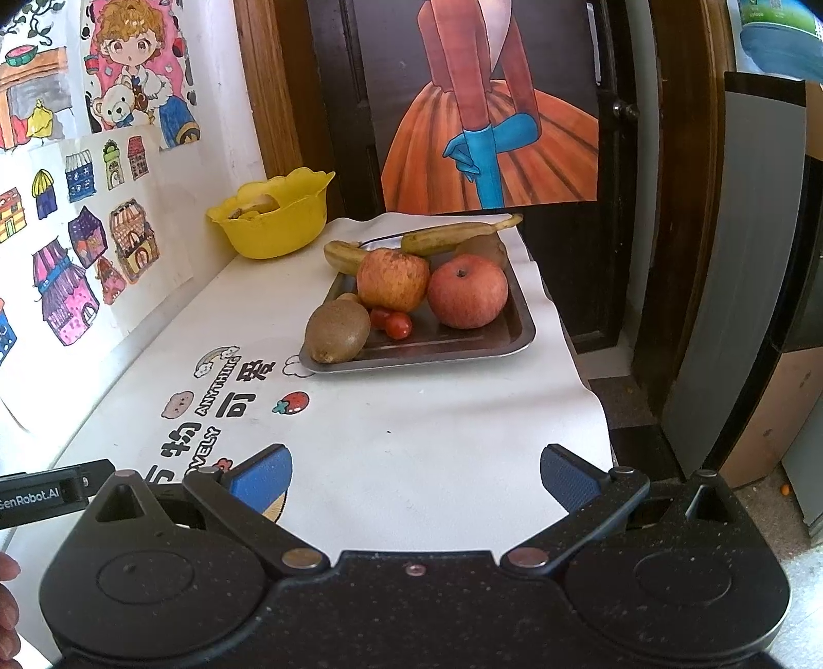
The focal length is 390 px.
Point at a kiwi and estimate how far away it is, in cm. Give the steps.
Position in the image: (338, 328)
Edge pixels: (305, 331), (369, 331)
Size in pixels = 369 - 305 = 64 px
Actual size ≈ 5.5 cm
Depth = focal length * actual size / size in pixels = 390 * 5.5 / 64 = 33.5 cm
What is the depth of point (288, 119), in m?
0.586
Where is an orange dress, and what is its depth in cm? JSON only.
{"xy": [555, 168], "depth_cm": 89.5}
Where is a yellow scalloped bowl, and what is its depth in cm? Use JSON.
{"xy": [289, 228], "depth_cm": 54.2}
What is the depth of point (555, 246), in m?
1.037
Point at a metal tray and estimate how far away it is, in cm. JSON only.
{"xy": [432, 342], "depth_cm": 34.1}
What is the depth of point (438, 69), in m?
0.725
